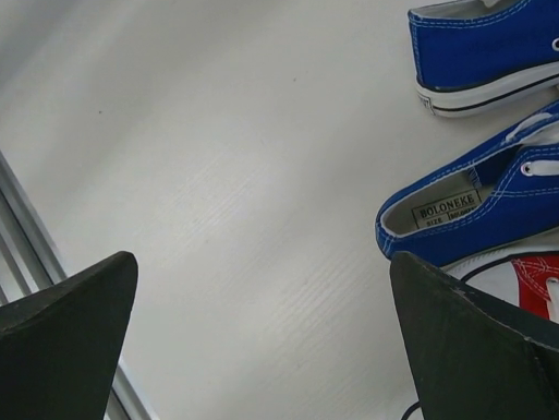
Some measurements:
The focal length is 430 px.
- depth of the point at column 306, row 237
- Looks like 37.0 centimetres.
- What's the spatial distance between the point at column 404, row 324 and the point at column 413, row 251?
- approx 16.0 centimetres
- How far into the scene is the point at column 462, row 199, counting from the camera?
- Roughly 32.2 centimetres from the viewpoint.
- How distant is the point at column 269, row 202 from the point at column 275, row 155?
- About 4.5 centimetres.
- Relative to the camera, is the point at column 404, row 324 farther off than the point at column 269, row 202?
- no
- distance from camera to the point at column 275, row 155?
- 39.6 centimetres or so.
- In this picture, how far from the camera is the point at column 131, row 117?
- 45.8 centimetres or so.
- Find the distance between the point at column 131, row 117 and the point at column 462, row 199.
- Around 34.0 centimetres, point to point.
